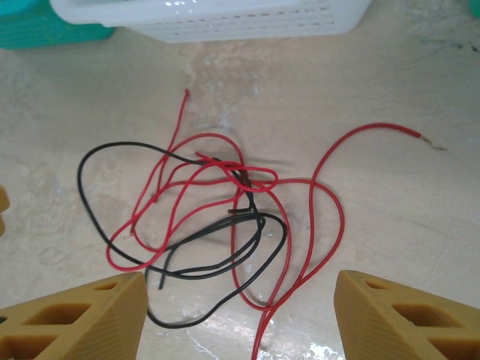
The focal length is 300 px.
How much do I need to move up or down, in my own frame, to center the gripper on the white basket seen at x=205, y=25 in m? 0.075 up
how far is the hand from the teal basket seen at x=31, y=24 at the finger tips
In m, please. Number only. 0.342
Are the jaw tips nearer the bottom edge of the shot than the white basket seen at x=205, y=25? yes
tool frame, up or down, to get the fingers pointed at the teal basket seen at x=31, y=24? up
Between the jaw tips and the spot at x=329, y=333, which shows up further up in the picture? the jaw tips
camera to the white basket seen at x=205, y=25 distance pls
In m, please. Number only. 0.232
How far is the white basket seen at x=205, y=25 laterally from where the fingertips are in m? 0.029 left
